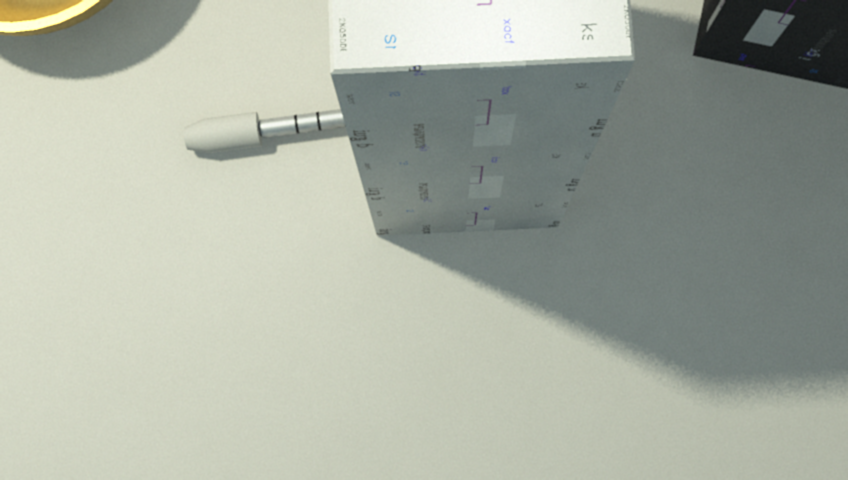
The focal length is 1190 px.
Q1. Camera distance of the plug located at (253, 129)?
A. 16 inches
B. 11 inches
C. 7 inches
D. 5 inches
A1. A

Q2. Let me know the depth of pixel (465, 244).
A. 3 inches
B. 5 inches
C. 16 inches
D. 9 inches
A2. C

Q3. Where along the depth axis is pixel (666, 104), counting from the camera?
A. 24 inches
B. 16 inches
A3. B

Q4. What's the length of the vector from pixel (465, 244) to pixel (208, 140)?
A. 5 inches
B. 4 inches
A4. B

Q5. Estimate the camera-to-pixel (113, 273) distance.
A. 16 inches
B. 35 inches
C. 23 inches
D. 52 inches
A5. A

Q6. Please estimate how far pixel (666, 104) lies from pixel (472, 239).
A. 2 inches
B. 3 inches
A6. B

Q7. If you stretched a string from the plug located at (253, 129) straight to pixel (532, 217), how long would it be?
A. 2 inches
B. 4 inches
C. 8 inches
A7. B

